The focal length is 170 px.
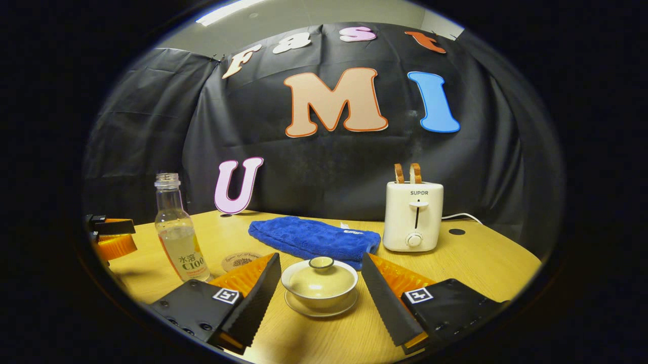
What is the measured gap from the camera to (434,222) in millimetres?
280

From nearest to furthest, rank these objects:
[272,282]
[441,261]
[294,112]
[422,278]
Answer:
[422,278] < [272,282] < [441,261] < [294,112]

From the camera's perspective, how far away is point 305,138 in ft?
2.034

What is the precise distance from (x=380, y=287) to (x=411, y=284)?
22 mm

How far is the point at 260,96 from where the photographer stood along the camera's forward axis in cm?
64.0

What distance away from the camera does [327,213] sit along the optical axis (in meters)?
0.670

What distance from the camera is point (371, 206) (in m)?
0.601

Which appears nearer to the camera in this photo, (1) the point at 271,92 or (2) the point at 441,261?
(2) the point at 441,261

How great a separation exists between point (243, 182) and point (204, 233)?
34.4 centimetres

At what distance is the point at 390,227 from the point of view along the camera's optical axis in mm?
336

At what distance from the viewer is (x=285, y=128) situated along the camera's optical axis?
24.82 inches

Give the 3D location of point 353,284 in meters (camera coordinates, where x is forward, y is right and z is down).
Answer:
(0.148, 0.032, 0.124)

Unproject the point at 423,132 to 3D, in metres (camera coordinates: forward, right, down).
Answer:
(0.483, 0.358, -0.219)

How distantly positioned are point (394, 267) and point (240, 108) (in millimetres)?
931

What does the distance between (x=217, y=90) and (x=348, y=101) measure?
89.4 cm

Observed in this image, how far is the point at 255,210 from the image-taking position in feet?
2.545

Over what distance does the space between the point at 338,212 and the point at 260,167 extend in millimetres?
412

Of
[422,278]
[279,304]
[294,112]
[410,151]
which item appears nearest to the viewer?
[422,278]

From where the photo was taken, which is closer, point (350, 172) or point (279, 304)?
point (279, 304)

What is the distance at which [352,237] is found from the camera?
14.43 inches

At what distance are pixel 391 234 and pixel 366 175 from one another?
0.306 metres

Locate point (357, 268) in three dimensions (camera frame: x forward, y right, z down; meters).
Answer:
(0.262, 0.061, 0.173)

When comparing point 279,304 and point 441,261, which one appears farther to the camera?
point 441,261
